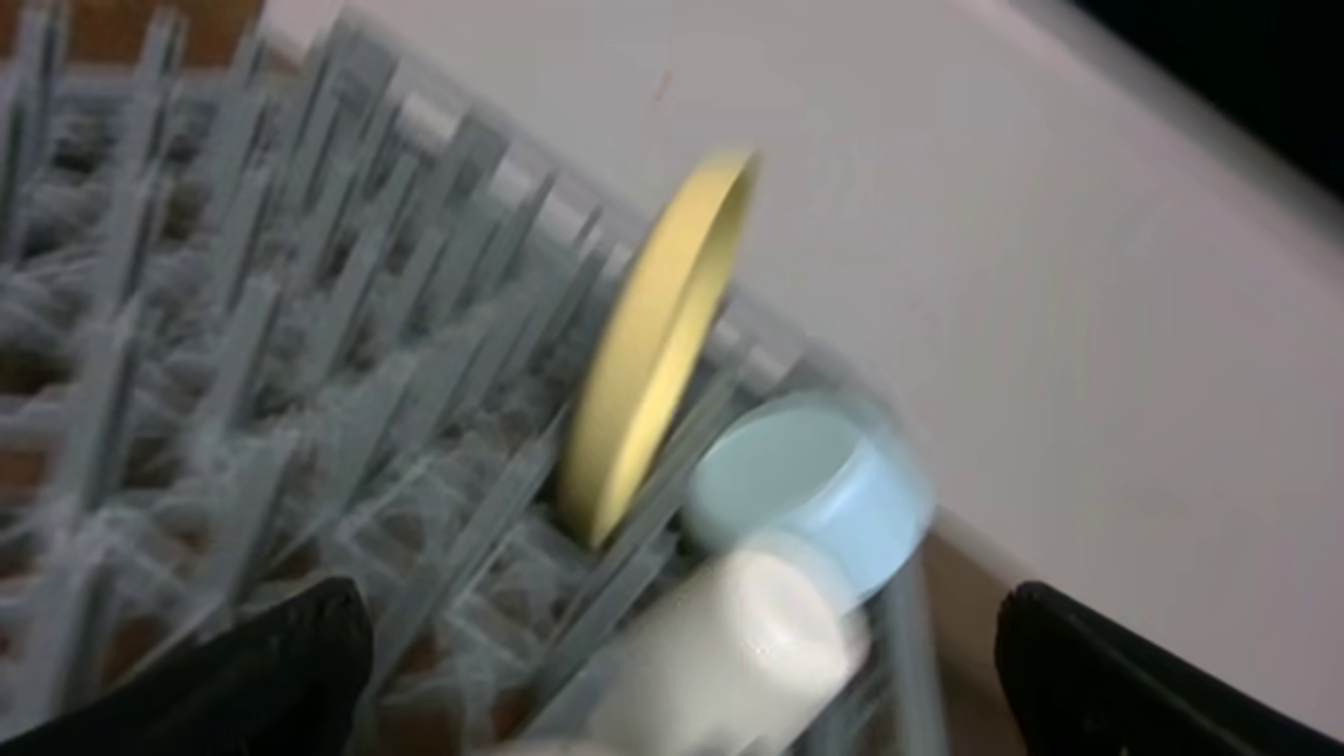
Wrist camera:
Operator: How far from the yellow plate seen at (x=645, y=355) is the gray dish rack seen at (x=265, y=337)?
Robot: 13.7 cm
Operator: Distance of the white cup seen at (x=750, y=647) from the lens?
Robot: 21.5 cm
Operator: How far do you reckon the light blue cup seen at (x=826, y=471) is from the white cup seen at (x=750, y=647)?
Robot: 11.5 cm
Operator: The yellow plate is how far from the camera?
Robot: 23.9 cm
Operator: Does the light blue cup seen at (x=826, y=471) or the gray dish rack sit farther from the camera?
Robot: The light blue cup
